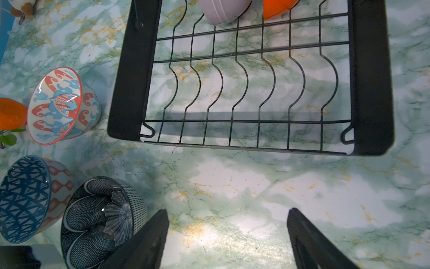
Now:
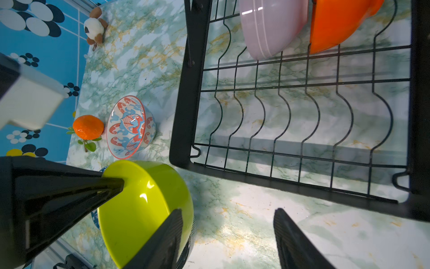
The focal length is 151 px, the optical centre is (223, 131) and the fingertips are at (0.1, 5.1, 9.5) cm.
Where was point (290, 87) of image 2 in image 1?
[246, 54]
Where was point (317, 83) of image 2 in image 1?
[272, 48]
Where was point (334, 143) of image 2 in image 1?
[289, 106]
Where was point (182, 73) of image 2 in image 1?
[127, 35]
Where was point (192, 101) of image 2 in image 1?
[143, 73]
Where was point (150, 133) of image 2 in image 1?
[89, 111]
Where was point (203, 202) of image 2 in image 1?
[157, 188]
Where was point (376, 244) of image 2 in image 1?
[330, 203]
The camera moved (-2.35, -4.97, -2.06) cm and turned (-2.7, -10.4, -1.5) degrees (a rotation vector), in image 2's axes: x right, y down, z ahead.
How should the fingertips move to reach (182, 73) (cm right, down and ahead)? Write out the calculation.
Same point in image 1: (127, 35)
Lens distortion: small
Corrected for the turn = (127, 35) rotated by (2.7, 10.4, 1.5) degrees = (162, 32)
Disparity in y = 32 - 73 = -41 px
Pixels from centre = 32 - 131 = -99 px
Depth = (focal length * move down - pixels from centre * move ahead) / disparity = (151 * (-4.97) - (-99) * (-2.06)) / (-41) = (-750.47 - 203.94) / (-41) = -954.41 / (-41) = 23.3 cm
Right of the camera: about -6.3 cm
Down from the camera: about -8.4 cm
Offset = (right, down, depth) - fingertips = (-6.3, -8.4, 23.3) - (0.1, 5.1, 9.5) = (-6.4, -13.5, 13.8) cm
Between the fingers? no
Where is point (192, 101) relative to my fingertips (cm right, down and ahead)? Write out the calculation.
Same point in image 1: (143, 73)
Lens distortion: small
Corrected for the turn = (143, 73) rotated by (2.7, 10.4, 1.5) degrees = (176, 68)
Disparity in y = 68 - 101 = -33 px
Pixels from centre = 68 - 131 = -63 px
Depth = (focal length * move down - pixels from centre * move ahead) / disparity = (151 * (-4.97) - (-63) * (-2.06)) / (-33) = (-750.47 - 129.78) / (-33) = -880.25 / (-33) = 26.7 cm
Right of the camera: about -5.4 cm
Down from the camera: about -5.0 cm
Offset = (right, down, depth) - fingertips = (-5.4, -5.0, 26.7) - (0.1, 5.1, 9.5) = (-5.5, -10.1, 17.2) cm
Between the fingers? no
